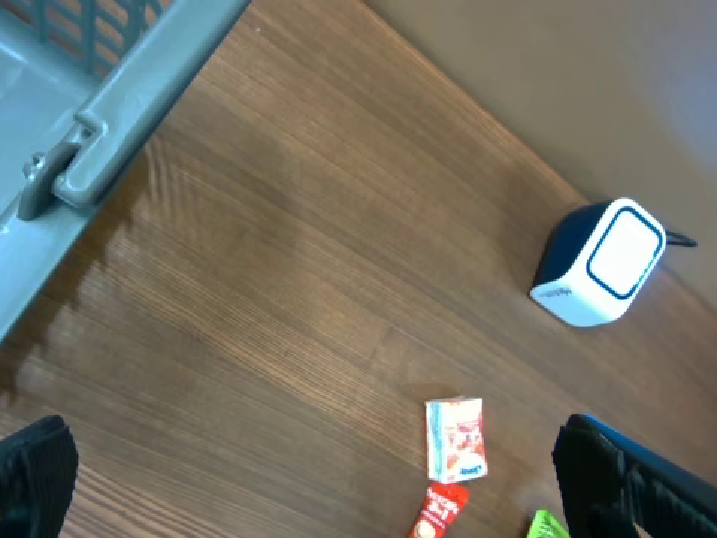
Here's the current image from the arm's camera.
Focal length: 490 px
**How deep is the red packet located at (447, 495) relative to the fingertips, in the gripper's pointing direction? Measure in m.**
0.241 m along the approach axis.

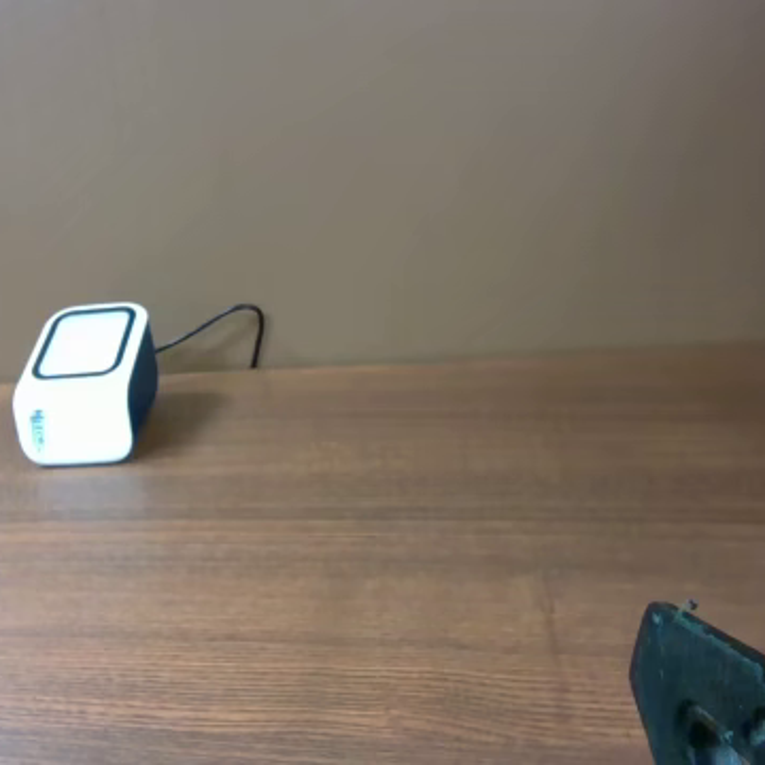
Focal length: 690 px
**How deep is the white box-shaped scanner located at (88, 379) relative to the fingertips, in the gripper's pointing direction? Measure in m.**
0.385 m along the approach axis.

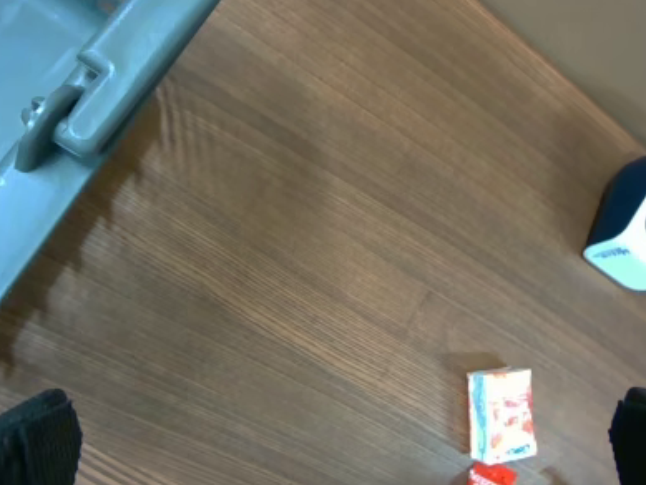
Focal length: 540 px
**How deep is the red packet located at (492, 480) relative to the fingertips, in the gripper's pointing direction? Measure in m.**
0.239 m along the approach axis.

